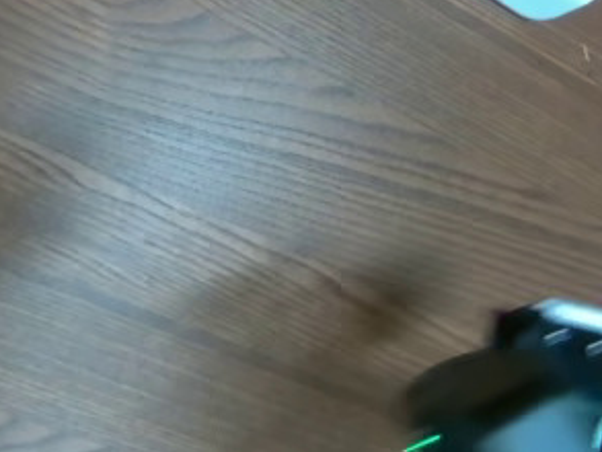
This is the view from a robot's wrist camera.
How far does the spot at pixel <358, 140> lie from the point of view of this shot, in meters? 0.476
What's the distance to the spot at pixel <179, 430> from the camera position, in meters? 0.446
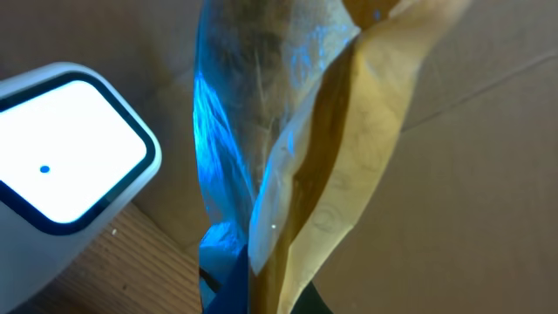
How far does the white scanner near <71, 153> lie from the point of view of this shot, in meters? 0.153
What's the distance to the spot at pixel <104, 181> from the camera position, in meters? 0.162
